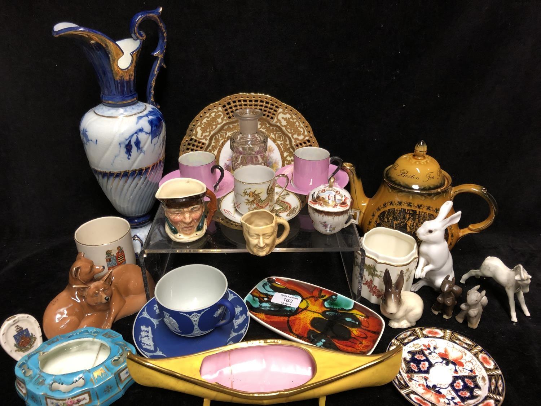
When you look at this photo, can you tell me which of the two, the cream and gold pierced plate at 271,123 or the blue jasperware saucer at 181,345, is positioned farther away from the camera that took it?
Answer:
The cream and gold pierced plate.
distance from camera to the poole pottery dish at 315,315? No need to be exact.
Answer:
746 millimeters.
For this image, determine the depth of the white rabbit figurine at 435,250. No need to be exact.
Answer:
753 millimeters.
Which is nearer to the camera, would you say: the point at 446,147 or the point at 193,336?
Answer:
The point at 193,336.
Tell me if the tan lustre teapot is beyond 560 millimeters from the camera.
Answer:
Yes.
What's the z-distance of the point at 316,85 from the camera? No need to be exact.
Answer:
865 millimeters.
What is the distance between the camera and the point at 41,70? No need to be exact.
Answer:
836 millimeters.
